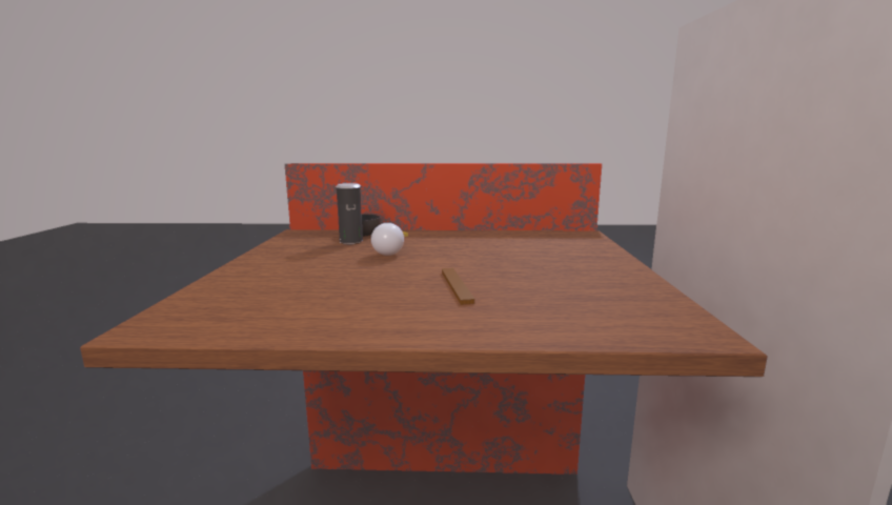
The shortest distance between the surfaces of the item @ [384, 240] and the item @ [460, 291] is 137 mm.
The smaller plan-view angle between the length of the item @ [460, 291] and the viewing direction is 10°.
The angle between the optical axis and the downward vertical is 75°.
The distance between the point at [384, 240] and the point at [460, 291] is 266 mm.
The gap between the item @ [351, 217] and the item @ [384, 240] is 90 mm.
